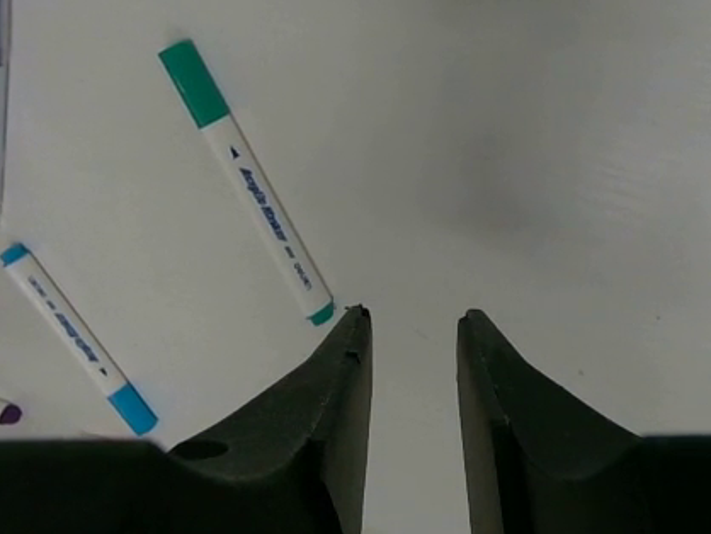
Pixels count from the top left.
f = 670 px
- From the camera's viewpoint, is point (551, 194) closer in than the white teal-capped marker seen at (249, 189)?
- Yes
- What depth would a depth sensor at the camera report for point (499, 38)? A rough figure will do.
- About 20 cm
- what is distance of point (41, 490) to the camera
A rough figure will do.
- About 4 cm
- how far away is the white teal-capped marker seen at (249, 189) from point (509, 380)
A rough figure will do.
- About 18 cm
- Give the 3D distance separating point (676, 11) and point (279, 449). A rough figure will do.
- About 16 cm
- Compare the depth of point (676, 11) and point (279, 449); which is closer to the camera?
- Point (279, 449)
